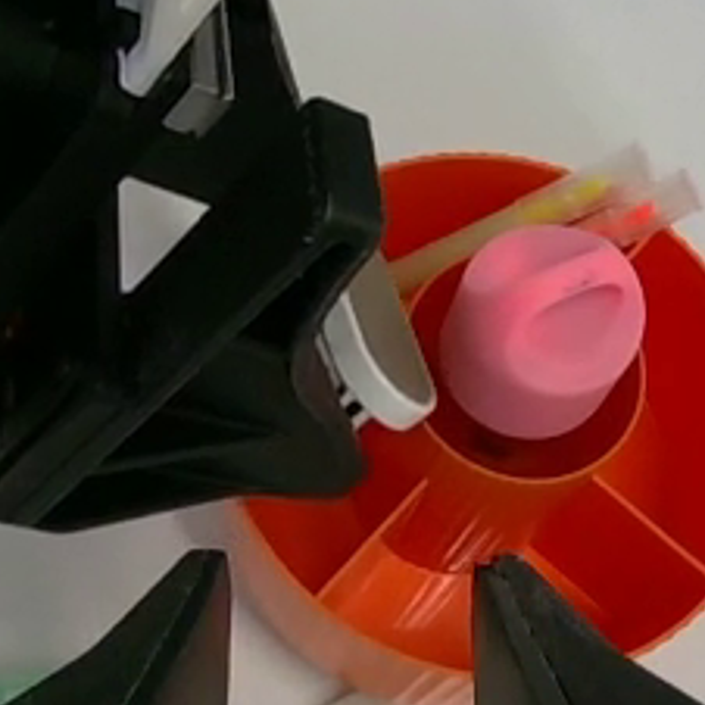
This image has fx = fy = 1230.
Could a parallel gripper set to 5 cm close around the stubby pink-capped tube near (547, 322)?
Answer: Yes
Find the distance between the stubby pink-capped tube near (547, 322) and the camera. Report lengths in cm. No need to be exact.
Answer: Approximately 26 cm.
